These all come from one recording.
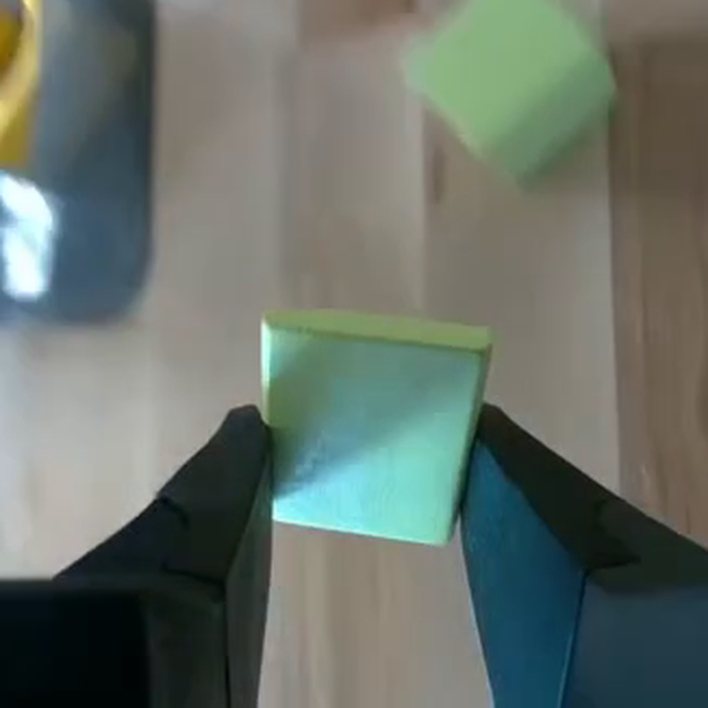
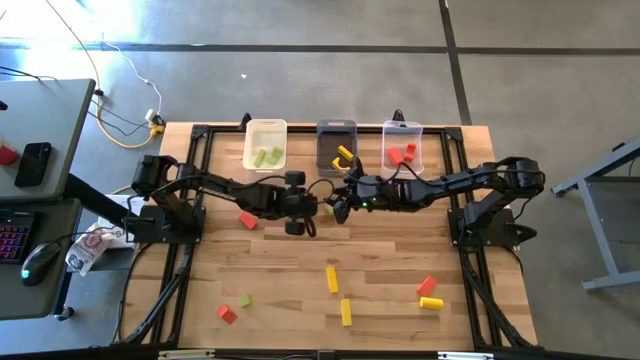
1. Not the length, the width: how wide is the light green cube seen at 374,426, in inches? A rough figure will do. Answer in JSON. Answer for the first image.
{"answer_in": 1}
